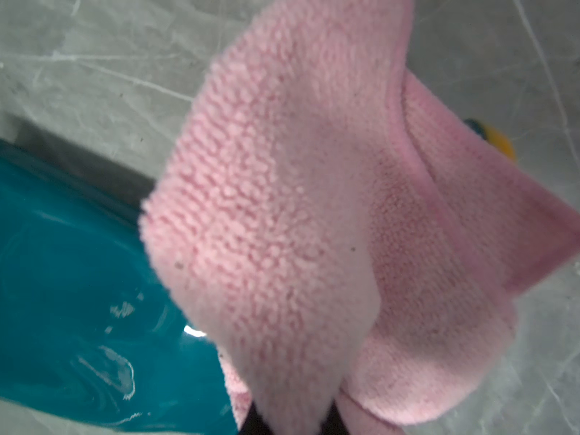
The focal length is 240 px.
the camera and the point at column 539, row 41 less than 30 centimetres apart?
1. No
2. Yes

2. Yes

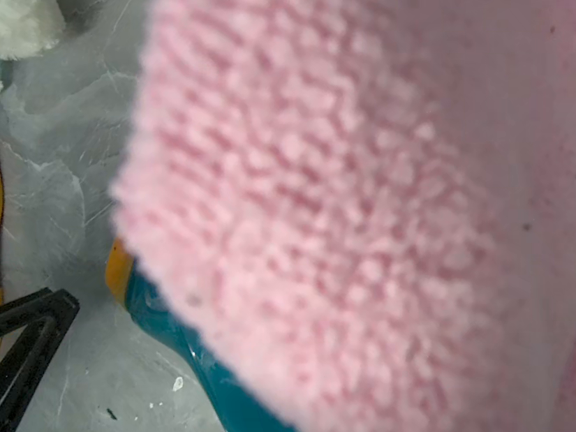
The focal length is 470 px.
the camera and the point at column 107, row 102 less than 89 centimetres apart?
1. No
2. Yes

2. Yes

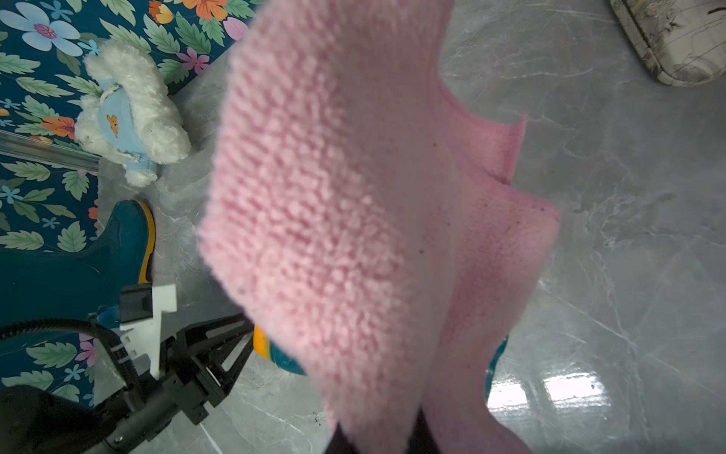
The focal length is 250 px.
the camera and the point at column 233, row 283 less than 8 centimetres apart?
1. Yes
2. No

1. Yes

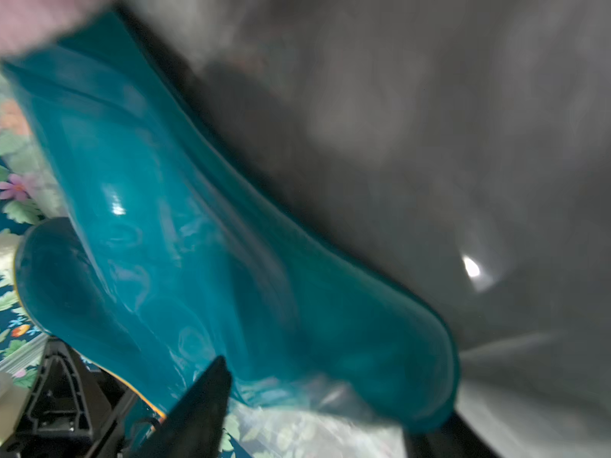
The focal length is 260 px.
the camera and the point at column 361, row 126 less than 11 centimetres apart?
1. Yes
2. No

1. Yes

